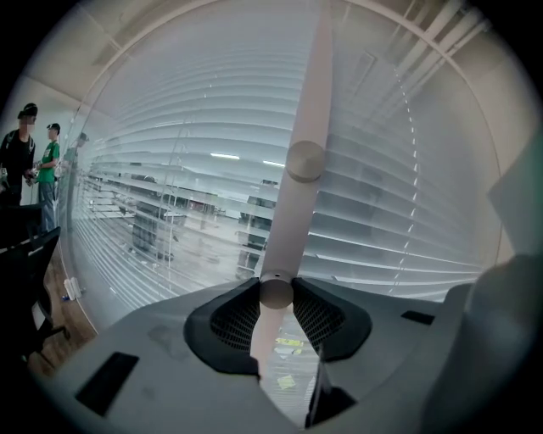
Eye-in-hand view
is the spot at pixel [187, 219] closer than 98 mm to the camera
nope
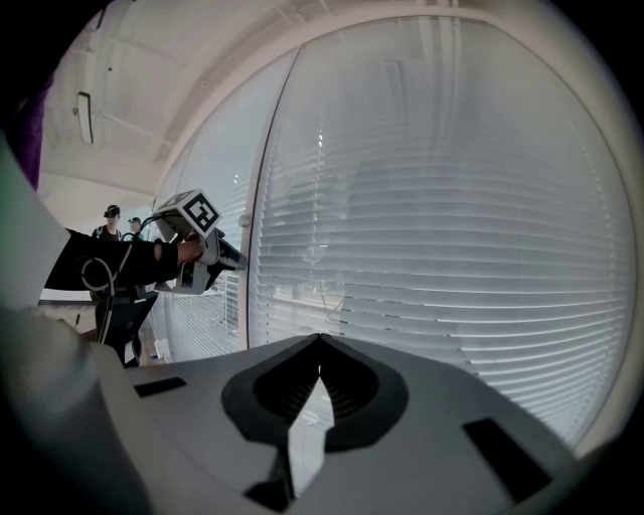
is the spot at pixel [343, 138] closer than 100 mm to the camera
nope
